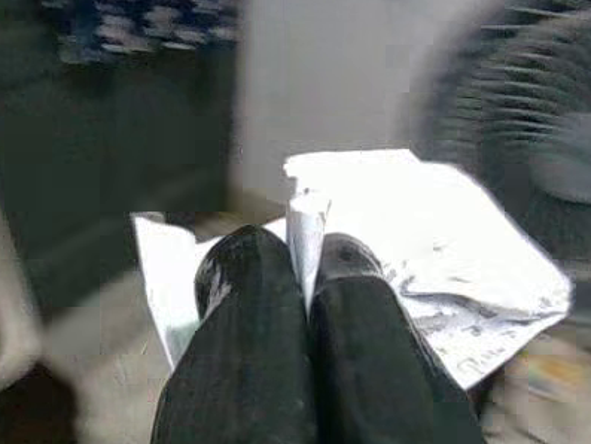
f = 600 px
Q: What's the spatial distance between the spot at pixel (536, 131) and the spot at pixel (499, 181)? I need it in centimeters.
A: Around 4.7 centimetres.
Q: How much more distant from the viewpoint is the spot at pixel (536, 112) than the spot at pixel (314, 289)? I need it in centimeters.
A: Around 38.7 centimetres.
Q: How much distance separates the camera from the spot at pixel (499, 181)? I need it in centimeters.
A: Around 49.4 centimetres.
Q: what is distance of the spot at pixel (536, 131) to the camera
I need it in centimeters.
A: Around 46.9 centimetres.
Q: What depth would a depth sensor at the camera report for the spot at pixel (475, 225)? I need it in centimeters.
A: Around 13.0 centimetres.
